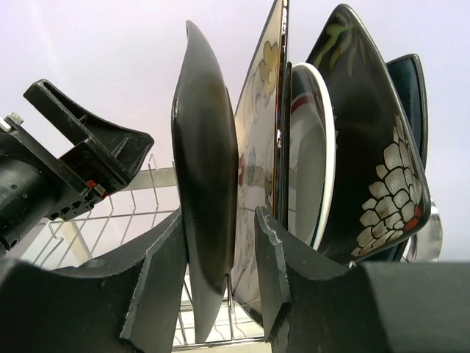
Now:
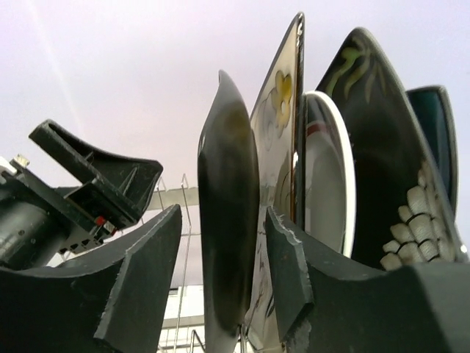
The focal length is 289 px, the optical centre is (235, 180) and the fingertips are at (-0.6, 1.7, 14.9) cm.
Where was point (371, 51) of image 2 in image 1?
[353, 24]
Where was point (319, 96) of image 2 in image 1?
[307, 67]
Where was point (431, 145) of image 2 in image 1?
[405, 107]
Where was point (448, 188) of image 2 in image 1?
[420, 146]
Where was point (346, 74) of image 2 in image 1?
[331, 50]
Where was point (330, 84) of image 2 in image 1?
[317, 60]
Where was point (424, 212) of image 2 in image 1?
[398, 165]
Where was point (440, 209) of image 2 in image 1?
[411, 158]
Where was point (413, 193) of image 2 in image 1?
[389, 150]
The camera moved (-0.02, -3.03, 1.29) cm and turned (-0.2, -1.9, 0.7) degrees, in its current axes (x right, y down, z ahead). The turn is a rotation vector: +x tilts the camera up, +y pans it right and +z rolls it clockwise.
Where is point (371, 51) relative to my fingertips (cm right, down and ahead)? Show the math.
Match in image 1: (353, 24)
Lens distortion: small
Corrected for the turn = (353, 24) rotated by (0.2, 1.9, -0.7) degrees = (363, 19)
Parallax in y = 19 - 51 = -32 px
Pixels from centre = 19 - 180 = -161 px
Depth = (focal length · move down - pixels from centre · move ahead) / parallax = (289 · (-3.03) - (-161) · 1.29) / (-32) = (-875.67 - (-207.69)) / (-32) = -667.98 / (-32) = 20.9 cm
Right of the camera ≈ 10.0 cm
Down from the camera ≈ -9.5 cm
Offset = (right, down, depth) - fingertips = (10.0, -9.5, 20.9) - (-0.6, 1.7, 14.9) = (10.6, -11.2, 6.0) cm
Would the fingertips close on that exact spot? no
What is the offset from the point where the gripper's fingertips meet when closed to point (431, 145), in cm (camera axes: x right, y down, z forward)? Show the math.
Match in image 1: (405, 107)
Lens distortion: small
Corrected for the turn = (405, 107) rotated by (0.2, 1.9, -0.7) degrees = (417, 102)
Parallax in y = 102 - 145 = -43 px
Pixels from centre = 102 - 180 = -78 px
Depth = (focal length · move down - pixels from centre · move ahead) / parallax = (289 · (-3.03) - (-78) · 1.29) / (-43) = (-875.67 - (-100.62)) / (-43) = -775.05 / (-43) = 18.0 cm
Right of the camera ≈ 12.4 cm
Down from the camera ≈ -2.2 cm
Offset = (right, down, depth) - fingertips = (12.4, -2.2, 18.0) - (-0.6, 1.7, 14.9) = (13.0, -3.9, 3.1) cm
Would the fingertips close on that exact spot? no
